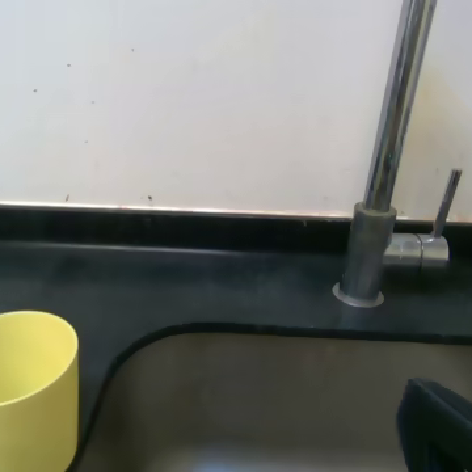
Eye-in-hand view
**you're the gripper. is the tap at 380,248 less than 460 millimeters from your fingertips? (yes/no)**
yes

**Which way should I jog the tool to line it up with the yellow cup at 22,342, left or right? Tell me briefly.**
Confirmed: left.

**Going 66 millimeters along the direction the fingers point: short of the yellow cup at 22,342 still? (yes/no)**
yes

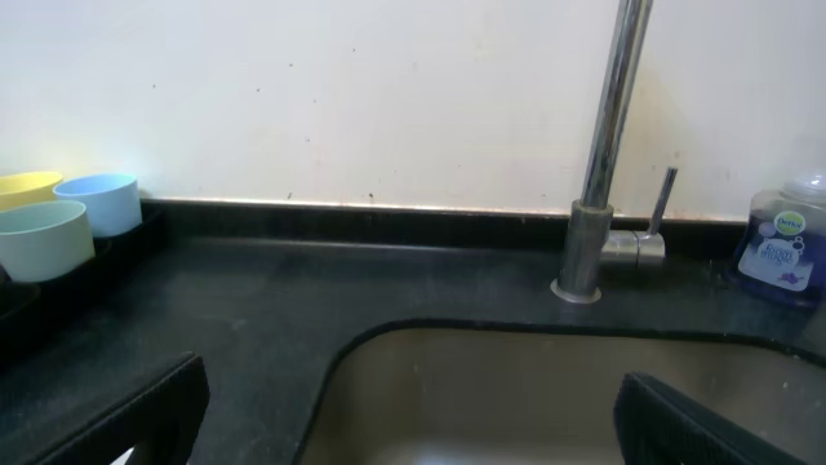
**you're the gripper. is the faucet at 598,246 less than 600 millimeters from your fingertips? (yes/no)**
yes

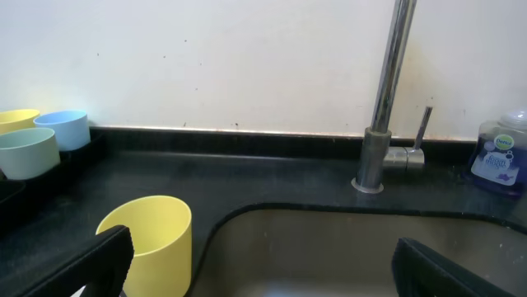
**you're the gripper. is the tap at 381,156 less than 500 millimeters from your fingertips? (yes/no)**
yes

